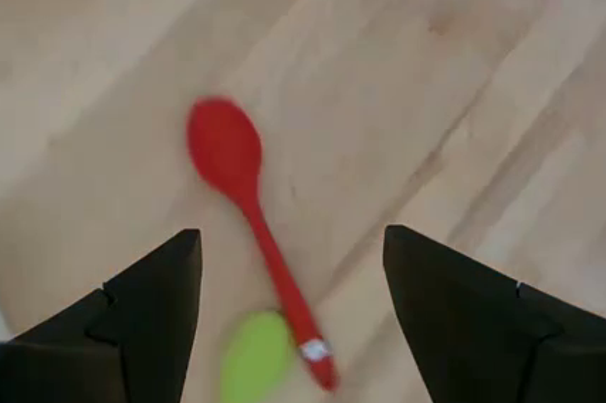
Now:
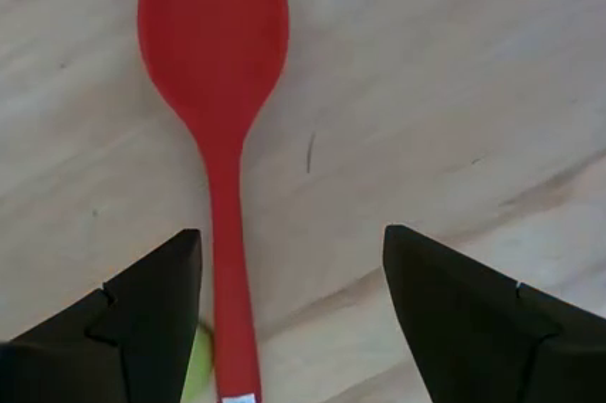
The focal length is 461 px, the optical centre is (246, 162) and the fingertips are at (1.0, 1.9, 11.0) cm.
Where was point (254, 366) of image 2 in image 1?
[313, 326]
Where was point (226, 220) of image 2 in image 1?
[264, 238]
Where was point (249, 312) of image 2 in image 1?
[299, 294]
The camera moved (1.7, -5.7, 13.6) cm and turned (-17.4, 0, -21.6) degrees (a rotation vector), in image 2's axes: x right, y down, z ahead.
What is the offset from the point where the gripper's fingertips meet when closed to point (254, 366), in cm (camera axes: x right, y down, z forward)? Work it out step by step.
Same point in image 1: (313, 326)
Lens distortion: small
Without the rotation = (313, 326) rotated by (17.4, 0, 21.6) degrees = (273, 195)
Disparity in y = 195 - 366 = -171 px
Pixels from centre = 195 - 162 = 33 px
Depth = (focal length × move down - pixels from centre × move ahead) / disparity = (461 × (-5.7) - 33 × 13.6) / (-171) = (-2627.7 - 448.8) / (-171) = -3076.5 / (-171) = 18.0 cm
Right of the camera = (x - centre x) × depth / focal length = (254 - 246) × 18.0 / 461 = 0.3 cm
Down from the camera = (y - centre y) × depth / focal length = (366 - 162) × 18.0 / 461 = 8.0 cm
Offset = (right, down, depth) - fingertips = (0.3, 8.0, 18.0) - (1.0, 1.9, 11.0) = (-0.7, 6.1, 7.0) cm
Is that point where the fingertips would close? no
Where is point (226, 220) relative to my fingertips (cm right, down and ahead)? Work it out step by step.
Same point in image 1: (264, 238)
Lens distortion: small
Without the rotation = (264, 238) rotated by (17.4, 0, 21.6) degrees = (261, 102)
Disparity in y = 102 - 220 = -118 px
Pixels from centre = 102 - 162 = -60 px
Depth = (focal length × move down - pixels from centre × move ahead) / disparity = (461 × (-5.7) - (-60) × 13.6) / (-118) = (-2627.7 - (-816)) / (-118) = -1811.7 / (-118) = 15.4 cm
Right of the camera = (x - centre x) × depth / focal length = (226 - 246) × 15.4 / 461 = -0.7 cm
Down from the camera = (y - centre y) × depth / focal length = (220 - 162) × 15.4 / 461 = 1.9 cm
Offset = (right, down, depth) - fingertips = (-0.7, 1.9, 15.4) - (1.0, 1.9, 11.0) = (-1.7, 0.0, 4.4) cm
Is that point where the fingertips would close? no
